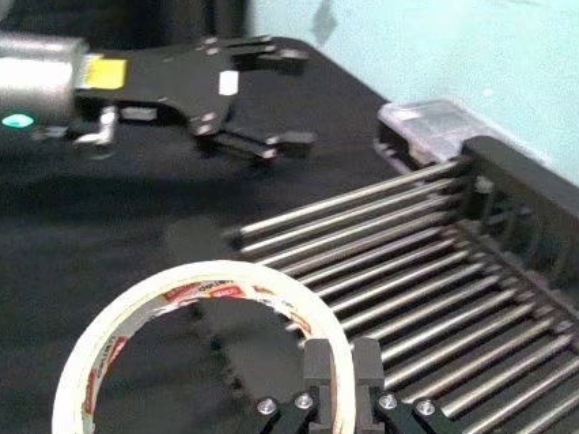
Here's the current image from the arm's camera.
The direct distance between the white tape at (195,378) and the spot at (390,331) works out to 12.7 cm.
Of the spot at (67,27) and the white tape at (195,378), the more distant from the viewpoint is the spot at (67,27).
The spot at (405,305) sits 37.2 cm from the camera.
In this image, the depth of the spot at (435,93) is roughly 59.9 cm.
